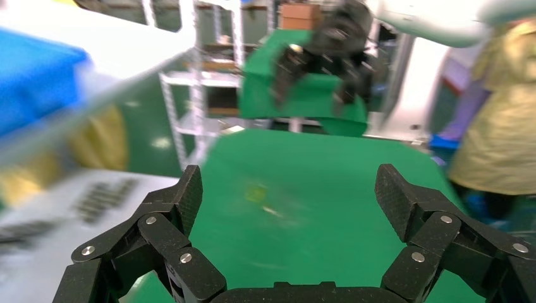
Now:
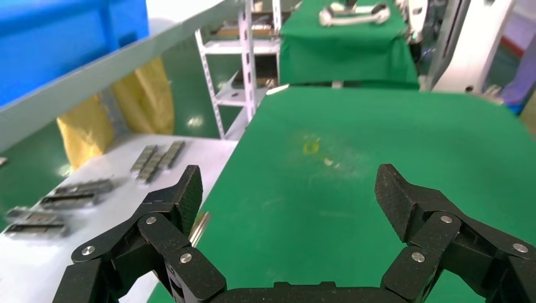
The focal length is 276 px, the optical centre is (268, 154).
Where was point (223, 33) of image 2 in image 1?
[186, 63]
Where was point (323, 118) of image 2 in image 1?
[274, 165]
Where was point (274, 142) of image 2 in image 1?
[226, 189]
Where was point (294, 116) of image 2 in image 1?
[247, 161]
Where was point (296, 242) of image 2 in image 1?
hidden
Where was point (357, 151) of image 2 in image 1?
[303, 200]
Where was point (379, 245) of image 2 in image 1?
out of view
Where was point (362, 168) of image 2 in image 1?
[306, 217]
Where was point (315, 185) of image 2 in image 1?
[261, 237]
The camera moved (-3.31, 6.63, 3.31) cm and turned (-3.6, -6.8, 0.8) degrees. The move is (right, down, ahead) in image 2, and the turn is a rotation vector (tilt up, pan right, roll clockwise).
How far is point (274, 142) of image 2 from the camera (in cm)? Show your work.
Same point in image 1: (226, 189)
Lens distortion: small
Corrected for the turn = (226, 189) rotated by (3.6, 6.8, -0.8) degrees = (260, 172)
Parallax in y = 172 - 142 = 30 px
Pixels from centre = 172 - 154 = 18 px
Depth = (focal length · move down - pixels from centre · move ahead) / parallax = (276 · 6.63 - 18 · 3.31) / 30 = (1829.88 - 59.58) / 30 = 1770.3 / 30 = 59.0 cm
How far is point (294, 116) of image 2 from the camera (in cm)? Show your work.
Same point in image 1: (247, 161)
Lens distortion: small
Corrected for the turn = (247, 161) rotated by (3.6, 6.8, -0.8) degrees = (280, 144)
Parallax in y = 144 - 116 = 28 px
Pixels from centre = 144 - 154 = -10 px
Depth = (focal length · move down - pixels from centre · move ahead) / parallax = (276 · 6.63 - (-10) · 3.31) / 28 = (1829.88 - (-33.1)) / 28 = 1862.98 / 28 = 66.5 cm
